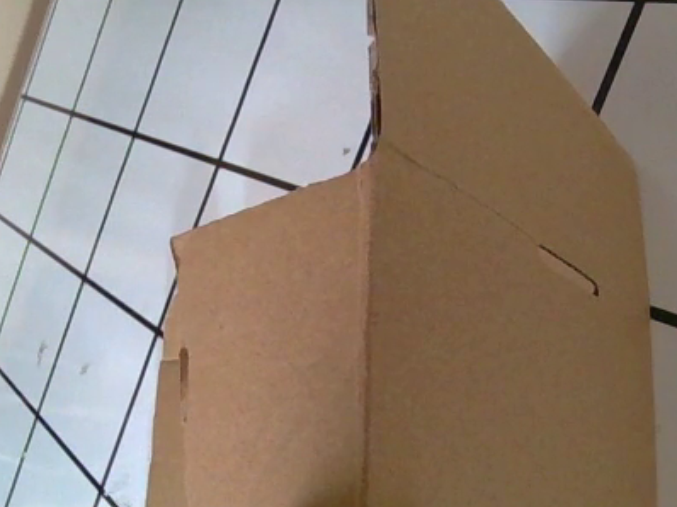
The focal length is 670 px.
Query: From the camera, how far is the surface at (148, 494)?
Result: Relative to the camera, the surface at (148, 494) sits at a depth of 345 millimeters.
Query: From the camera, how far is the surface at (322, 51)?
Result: Relative to the camera, the surface at (322, 51) sits at a depth of 340 millimeters.
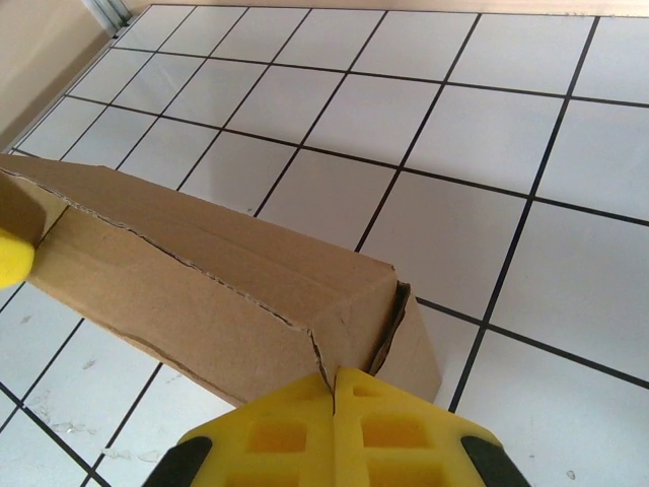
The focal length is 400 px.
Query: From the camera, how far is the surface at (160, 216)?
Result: Relative to the camera, the surface at (160, 216) sits at a depth of 128 millimeters.
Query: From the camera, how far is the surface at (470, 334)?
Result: Relative to the camera, the surface at (470, 334) sits at a depth of 248 millimeters.
